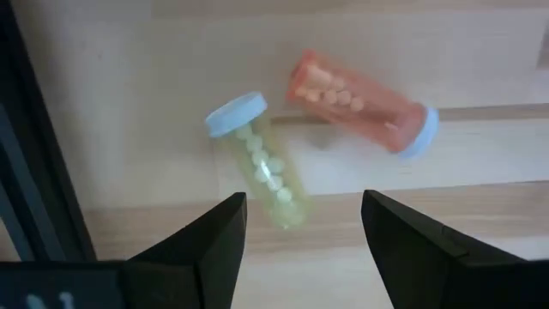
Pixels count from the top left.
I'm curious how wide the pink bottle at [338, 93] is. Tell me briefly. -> Around 0.026 m across.
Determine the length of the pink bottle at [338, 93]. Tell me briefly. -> It measures roughly 0.067 m.
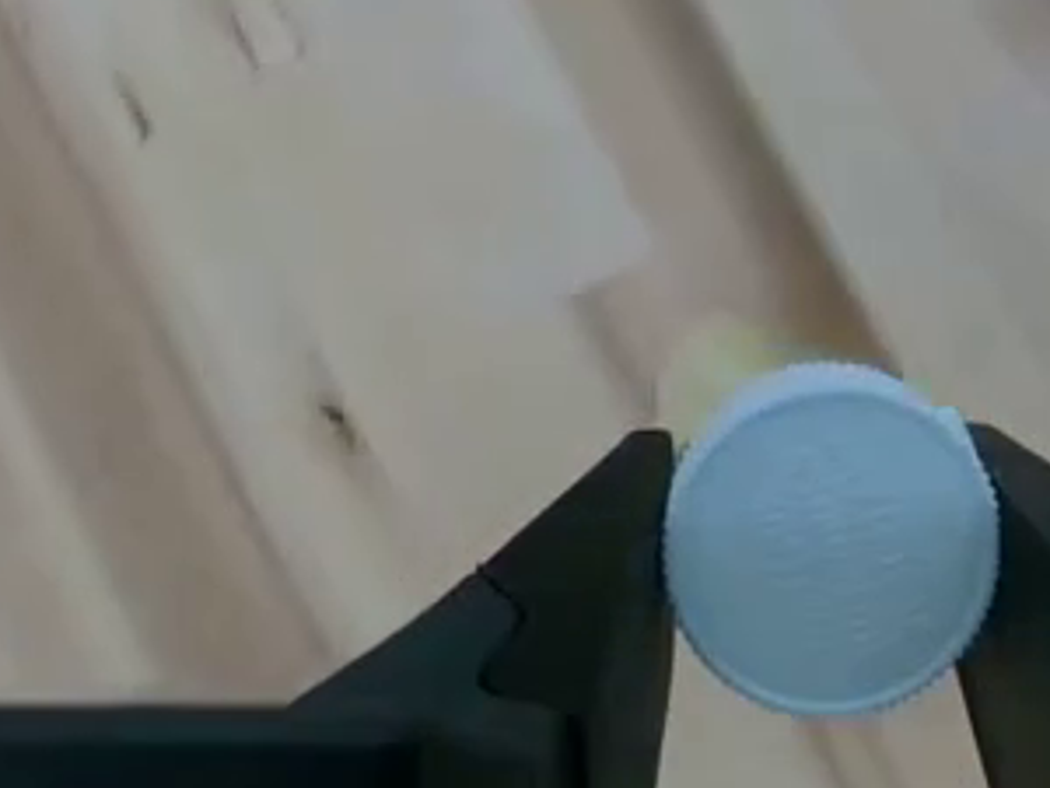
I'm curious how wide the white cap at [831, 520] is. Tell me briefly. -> Around 0.025 m across.
